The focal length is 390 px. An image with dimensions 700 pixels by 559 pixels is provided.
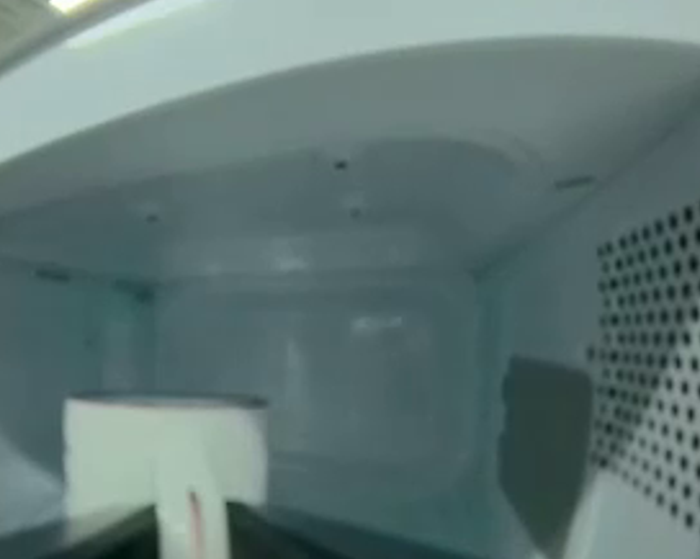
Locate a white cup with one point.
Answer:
[165,457]

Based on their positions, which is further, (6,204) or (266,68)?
(6,204)

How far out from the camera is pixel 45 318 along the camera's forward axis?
0.201 meters

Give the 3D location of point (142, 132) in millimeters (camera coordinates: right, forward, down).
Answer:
(-41, 72, -33)

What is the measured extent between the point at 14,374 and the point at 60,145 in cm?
19.7

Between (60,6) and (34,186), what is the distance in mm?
2650

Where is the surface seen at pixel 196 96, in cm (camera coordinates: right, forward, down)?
(-2.6, 6.5, -3.5)

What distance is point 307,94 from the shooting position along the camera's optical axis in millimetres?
69

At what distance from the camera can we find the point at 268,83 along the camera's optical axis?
0.213 feet

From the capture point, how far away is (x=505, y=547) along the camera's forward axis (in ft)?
0.594

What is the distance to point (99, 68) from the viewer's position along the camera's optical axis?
0.067 metres

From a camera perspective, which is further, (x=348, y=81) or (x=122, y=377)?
(x=122, y=377)

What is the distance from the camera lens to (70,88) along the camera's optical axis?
0.068 m

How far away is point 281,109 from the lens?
0.239ft

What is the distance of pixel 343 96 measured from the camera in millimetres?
71

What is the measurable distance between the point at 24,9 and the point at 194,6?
12.733 ft

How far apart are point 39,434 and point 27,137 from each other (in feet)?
0.741
